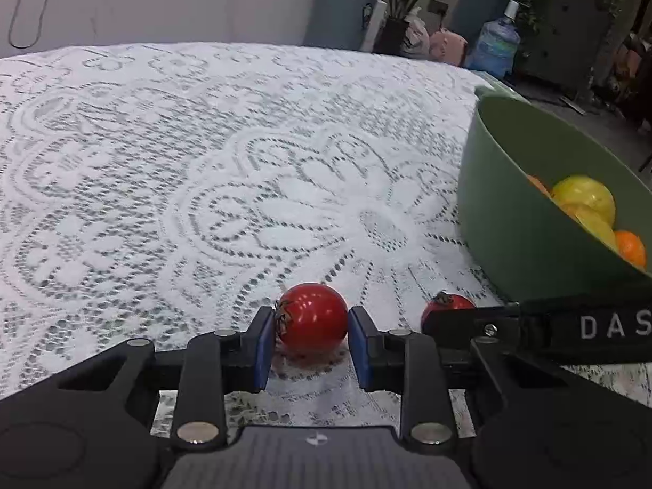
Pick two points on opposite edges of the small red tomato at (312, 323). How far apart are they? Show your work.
True size ≈ 2.7 cm
Endpoints: (312, 283), (312, 352)
Apparent size = 352 − 283 = 69 px
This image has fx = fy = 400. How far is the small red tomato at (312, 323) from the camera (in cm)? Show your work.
Distance from the camera = focal length × true size / apparent size = 400 × 2.7 / 69 = 15.7 cm
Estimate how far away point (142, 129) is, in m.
0.26
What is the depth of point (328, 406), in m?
0.15
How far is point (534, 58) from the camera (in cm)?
244.3
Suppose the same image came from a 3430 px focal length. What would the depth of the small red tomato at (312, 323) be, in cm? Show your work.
Distance from the camera = focal length × true size / apparent size = 3430 × 2.7 / 69 = 134.2 cm
